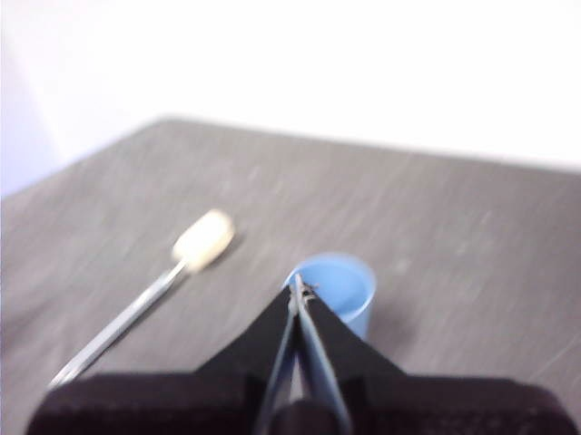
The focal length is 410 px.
camera range to the point at 294,412 - 7.9cm
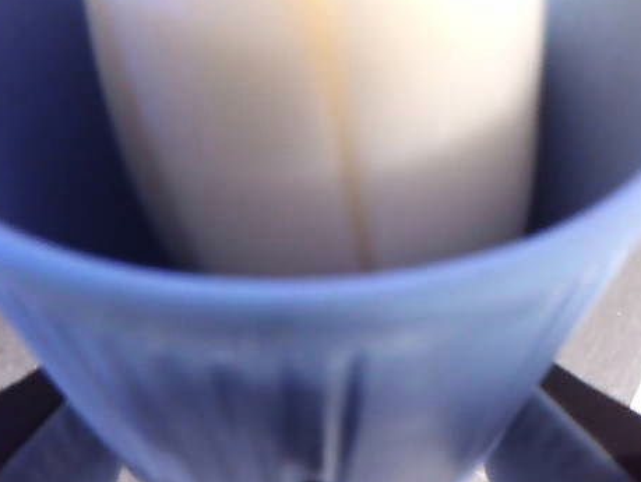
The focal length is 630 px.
camera range to the cup at 307,347 - 5.3cm
